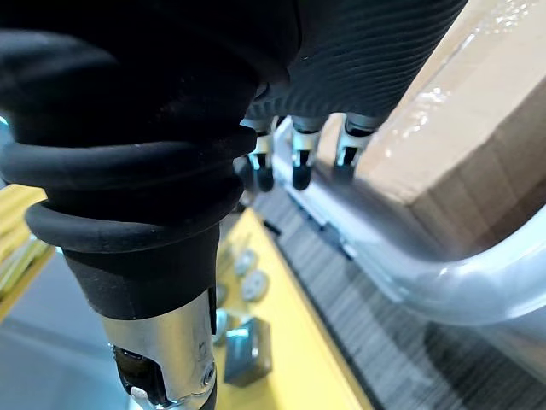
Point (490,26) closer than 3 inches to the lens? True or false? false
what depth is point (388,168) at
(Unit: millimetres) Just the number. 175
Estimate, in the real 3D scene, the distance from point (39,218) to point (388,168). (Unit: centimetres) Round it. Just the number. 18
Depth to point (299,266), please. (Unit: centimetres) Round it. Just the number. 92
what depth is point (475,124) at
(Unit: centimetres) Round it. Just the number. 15
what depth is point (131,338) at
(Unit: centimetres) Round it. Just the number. 7
